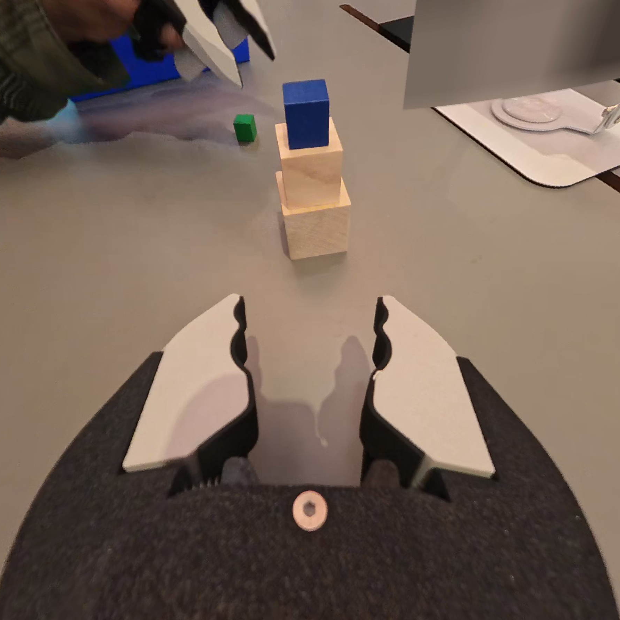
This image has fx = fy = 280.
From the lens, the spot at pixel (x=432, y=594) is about thirty-nine millimetres away.
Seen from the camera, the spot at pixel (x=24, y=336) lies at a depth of two hundred twenty-two millimetres.
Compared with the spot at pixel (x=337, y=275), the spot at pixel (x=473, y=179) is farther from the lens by fifty-one millimetres.
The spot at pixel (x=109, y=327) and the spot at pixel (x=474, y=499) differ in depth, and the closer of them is the spot at pixel (x=474, y=499).
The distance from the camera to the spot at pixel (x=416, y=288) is two hundred twenty-seven millimetres.
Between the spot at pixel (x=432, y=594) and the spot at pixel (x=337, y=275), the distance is two hundred ten millimetres.
